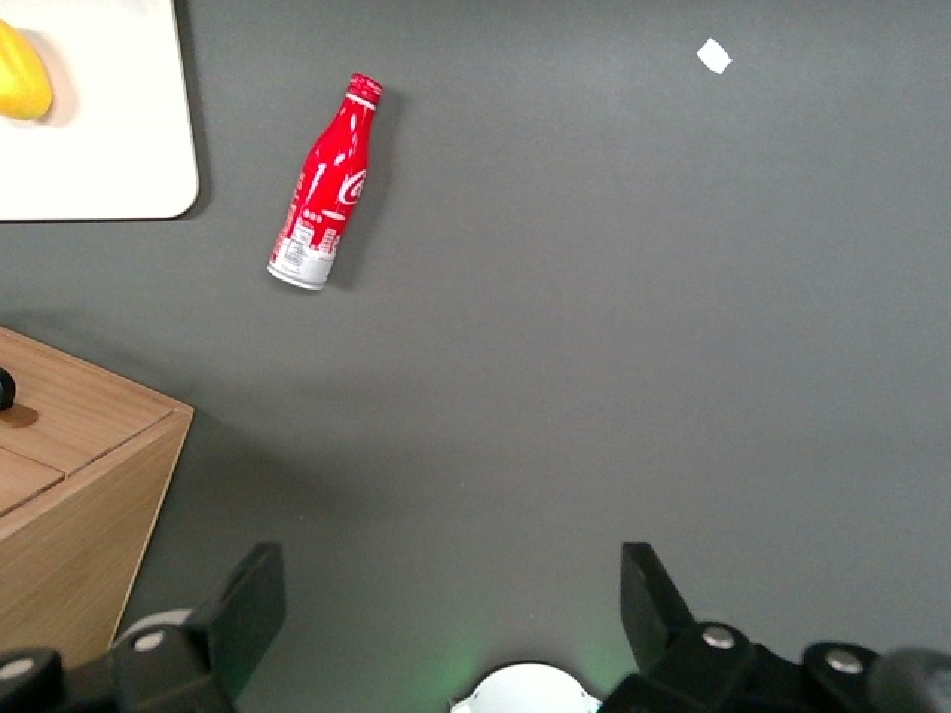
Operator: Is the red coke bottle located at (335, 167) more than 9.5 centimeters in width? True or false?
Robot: false
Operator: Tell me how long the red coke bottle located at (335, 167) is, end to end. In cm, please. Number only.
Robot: 18.5
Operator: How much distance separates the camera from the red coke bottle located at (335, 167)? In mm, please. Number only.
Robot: 482
